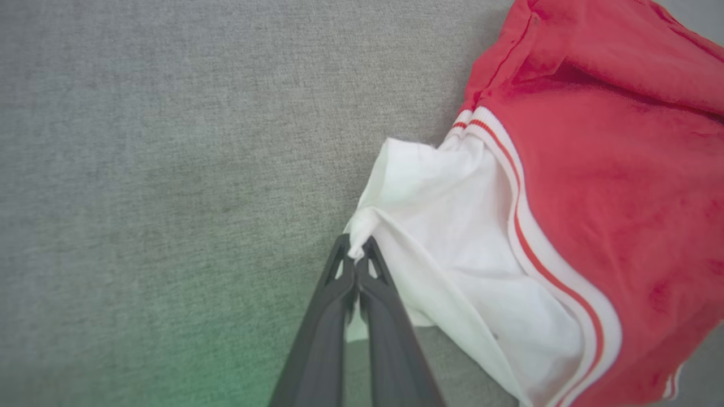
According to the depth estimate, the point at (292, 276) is 108 millimetres from the camera.
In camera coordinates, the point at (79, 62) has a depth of 115 millimetres.
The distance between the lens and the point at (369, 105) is 135 millimetres.
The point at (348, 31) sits 148 millimetres from the camera.
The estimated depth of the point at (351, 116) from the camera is 131 millimetres.
